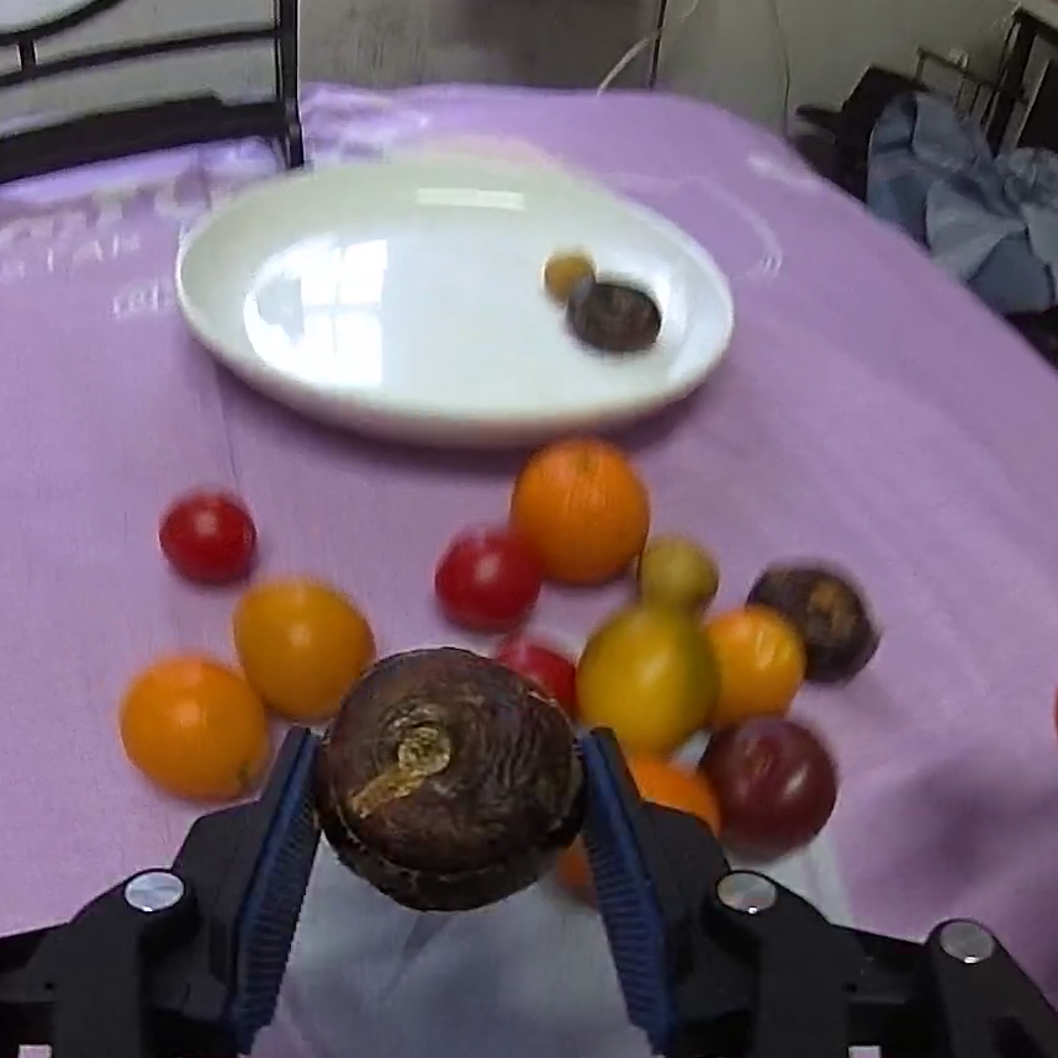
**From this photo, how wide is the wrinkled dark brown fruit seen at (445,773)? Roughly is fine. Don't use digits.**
four centimetres

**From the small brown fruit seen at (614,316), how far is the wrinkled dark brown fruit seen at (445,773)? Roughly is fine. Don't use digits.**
twenty-six centimetres

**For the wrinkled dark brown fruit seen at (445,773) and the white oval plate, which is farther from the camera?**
the white oval plate

